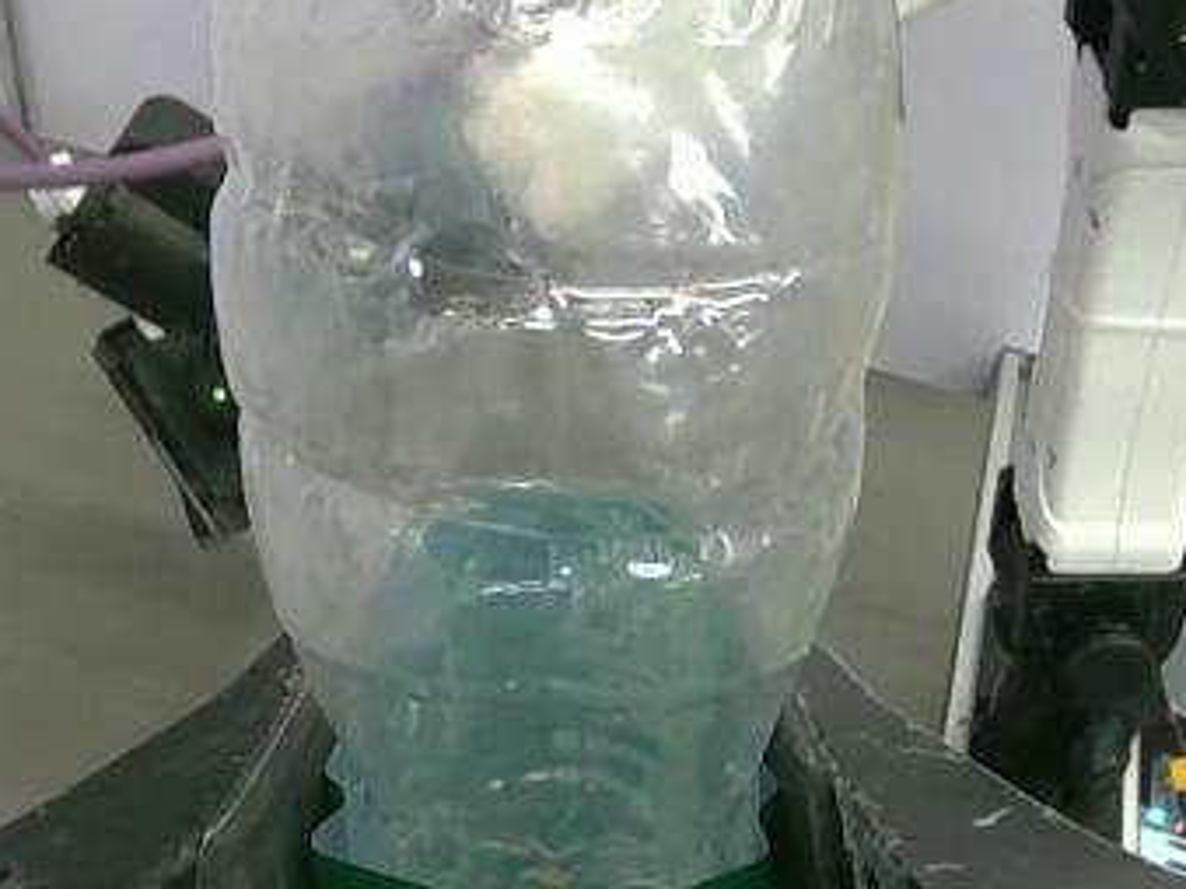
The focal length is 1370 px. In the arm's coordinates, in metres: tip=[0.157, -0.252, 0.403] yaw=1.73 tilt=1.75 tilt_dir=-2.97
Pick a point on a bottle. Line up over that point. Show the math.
Bottle: at (561, 12)
Where the gripper would land: below the image
Error right in the image: about -0.004 m
Error up in the image: about -0.022 m (as if seen from straight overhead; perspective puts the point's pixel above the landing spot)
Image right, in the arm's axes = (cos(yaw), sin(yaw)) = (cos(1.73), sin(1.73)) = (-0.159, 0.987)
Image up, in the arm's axes = (-sin(yaw), cos(yaw)) = (-0.987, -0.159)
Move = error right * image right + error up * image up = -0.004 * (-0.159, 0.987) + (-0.022) * (-0.987, -0.159) = (0.022, 0.000) m
Target = tip + move = (0.157, -0.252) + (0.022, 0.000) = (0.179, -0.252) m
Distance to move = sqrt(0.022^2 + 0.000^2) = 0.022 m
Already lined up (within 0.02 m)? 0.022 >= 0.02, so no
